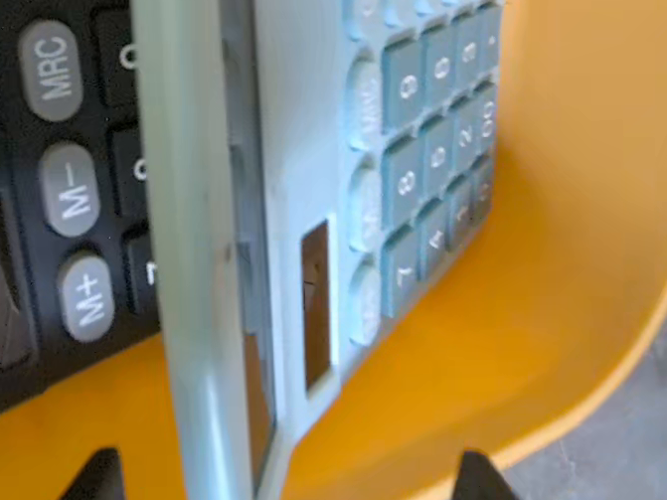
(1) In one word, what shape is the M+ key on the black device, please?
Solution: Oval
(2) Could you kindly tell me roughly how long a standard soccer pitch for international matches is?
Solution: It is usually about 100 to 110 metres long.
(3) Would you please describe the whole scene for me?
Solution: Two calculators, one black and one light blue, are standing on their sides in a yellow-orange container. Two dark gripper fingertips show at the bottom edge, and a grey surface is visible beyond the container at the lower right.
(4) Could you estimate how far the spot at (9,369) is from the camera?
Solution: Approx. 12.4 cm.
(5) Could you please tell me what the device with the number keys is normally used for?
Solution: Doing arithmetic calculations
